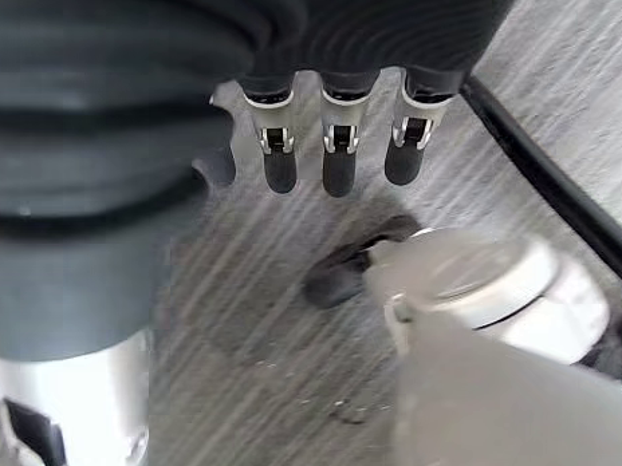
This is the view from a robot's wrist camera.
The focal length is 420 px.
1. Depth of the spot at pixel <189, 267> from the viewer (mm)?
581 mm.
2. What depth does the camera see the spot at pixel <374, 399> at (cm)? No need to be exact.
58 cm.
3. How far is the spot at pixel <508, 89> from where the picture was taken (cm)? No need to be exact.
52 cm.
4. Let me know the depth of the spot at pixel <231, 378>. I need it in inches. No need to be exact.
24 in.
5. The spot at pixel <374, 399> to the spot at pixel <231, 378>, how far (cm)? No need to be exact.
21 cm.
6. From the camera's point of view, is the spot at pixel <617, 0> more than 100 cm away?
No.
